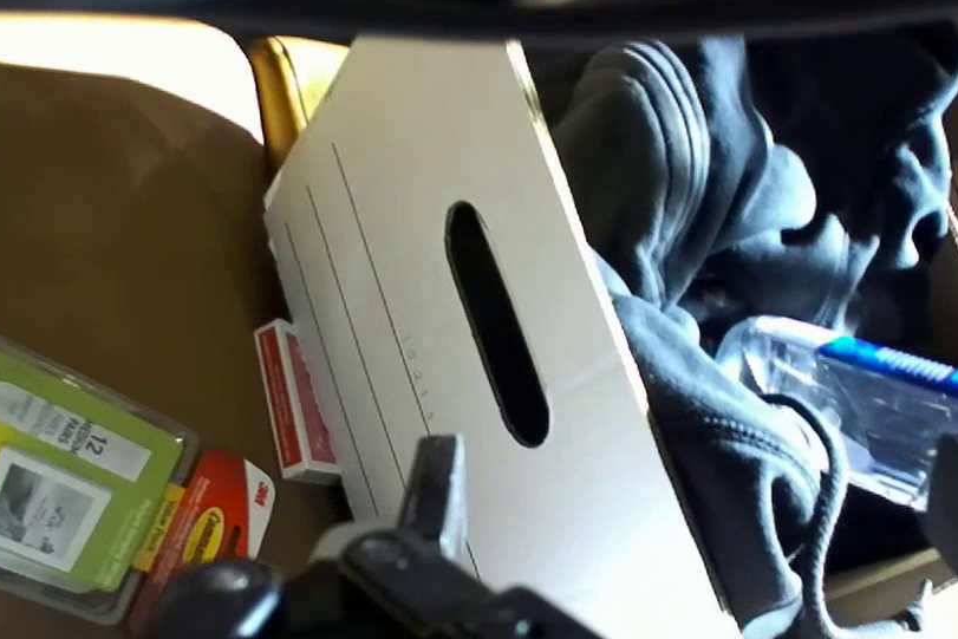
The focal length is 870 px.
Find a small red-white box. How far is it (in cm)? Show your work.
Location: (302, 441)
Edges: (281, 321), (312, 482)
Size in pixels = √((312 − 281)² + (482 − 321)²) = 164 px
True size ≈ 9.5 cm
Distance = focal length × true size ÷ size in pixels = 870 × 9.5 ÷ 164 = 50.4 cm
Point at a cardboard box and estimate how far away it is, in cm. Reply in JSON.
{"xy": [423, 143], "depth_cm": 35.8}
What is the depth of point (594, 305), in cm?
29.5
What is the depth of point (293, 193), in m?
0.474
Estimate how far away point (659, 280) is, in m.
0.371
